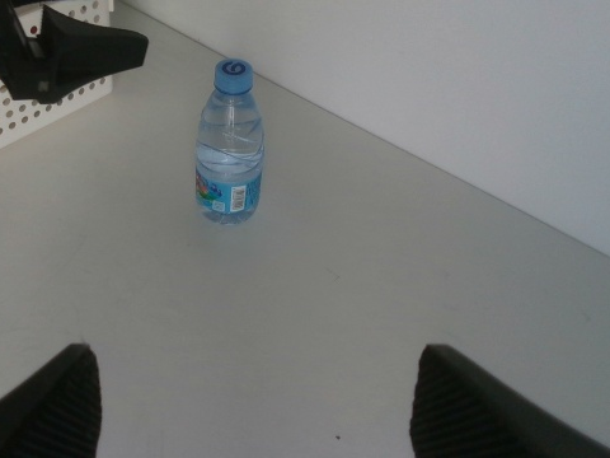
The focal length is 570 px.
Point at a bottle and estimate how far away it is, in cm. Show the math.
Location: (231, 127)
Edge pixels: (197, 141), (263, 141)
Size in the image = 263 − 197 = 66 px
Actual size ≈ 6.0 cm
Distance = focal length × actual size ÷ size in the image = 570 × 6.0 ÷ 66 = 51.8 cm
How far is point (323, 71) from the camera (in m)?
0.69
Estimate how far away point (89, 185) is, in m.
0.61
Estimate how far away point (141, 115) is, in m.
0.70
